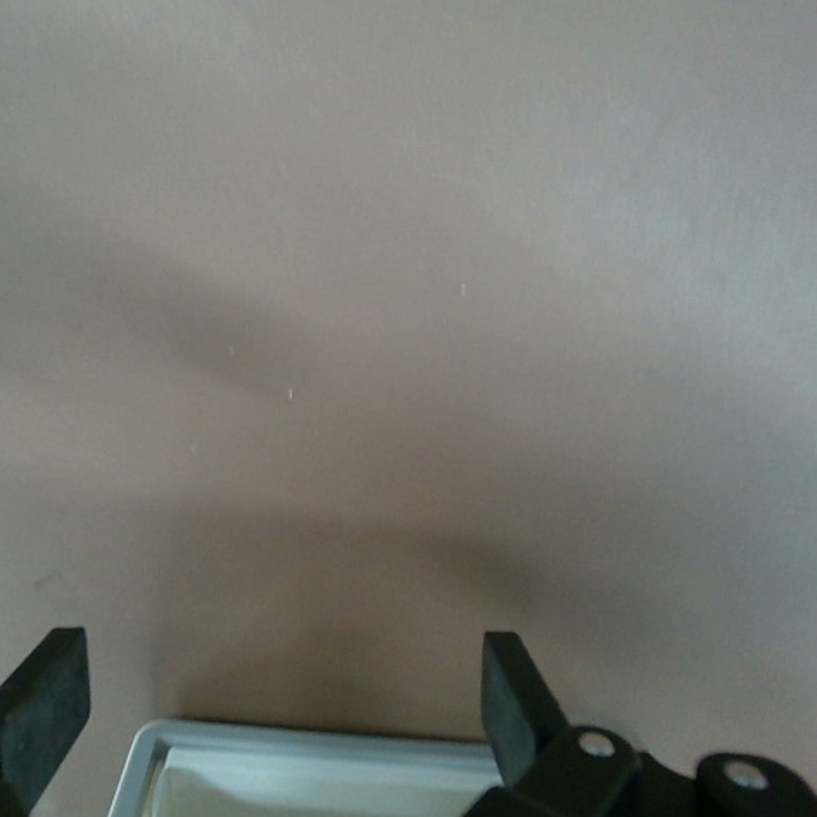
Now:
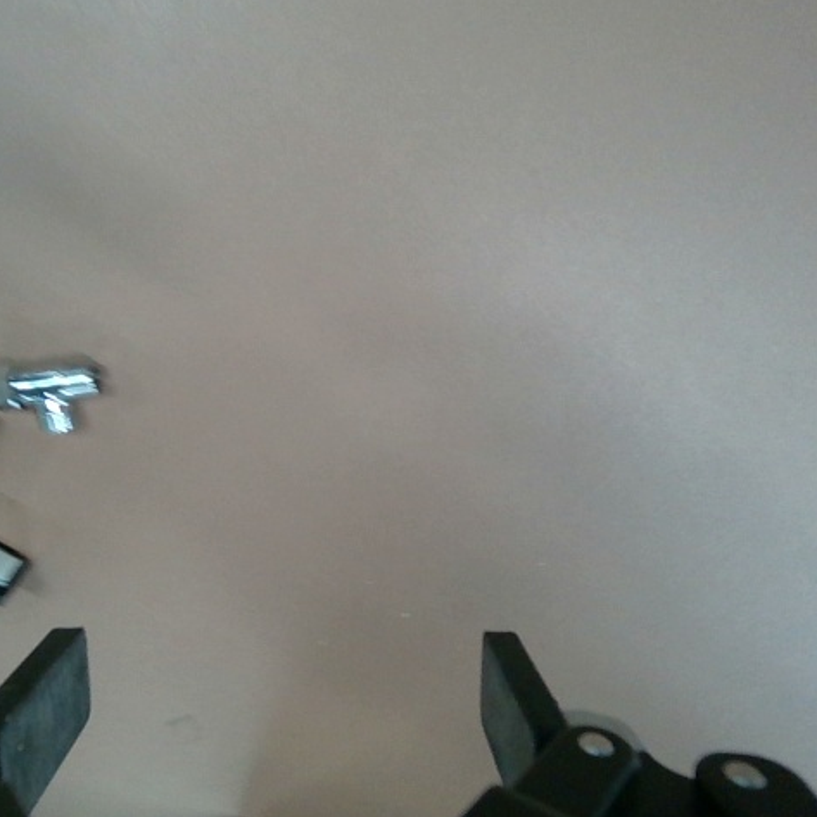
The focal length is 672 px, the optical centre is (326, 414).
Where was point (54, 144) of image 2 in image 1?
out of view
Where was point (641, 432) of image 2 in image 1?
[569, 46]
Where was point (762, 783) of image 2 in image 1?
on the gripper
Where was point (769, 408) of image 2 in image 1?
out of view
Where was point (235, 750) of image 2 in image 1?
[124, 614]
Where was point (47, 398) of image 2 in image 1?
out of view
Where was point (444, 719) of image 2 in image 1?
[380, 544]
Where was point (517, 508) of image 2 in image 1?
[410, 203]
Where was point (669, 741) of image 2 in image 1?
[702, 547]
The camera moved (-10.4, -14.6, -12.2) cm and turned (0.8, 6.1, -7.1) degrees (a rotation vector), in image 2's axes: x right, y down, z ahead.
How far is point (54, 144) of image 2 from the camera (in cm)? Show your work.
Match in image 1: out of view, so can't triangulate
Estimated depth ≈ 34.7 cm
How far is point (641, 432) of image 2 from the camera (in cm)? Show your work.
Match in image 1: (569, 46)
Lens distortion: small
Without the rotation = (569, 46) rotated by (-0.8, -6.1, 7.1) degrees = (530, 98)
Parallax in y = 98 - 432 = -334 px
Pixels from centre = 98 - 414 = -316 px
Depth = (focal length * move down - pixels from centre * move ahead) / parallax = (672 * (-14.6) - (-316) * (-12.2)) / (-334) = (-9811.2 - 3855.2) / (-334) = -13666.4 / (-334) = 40.9 cm
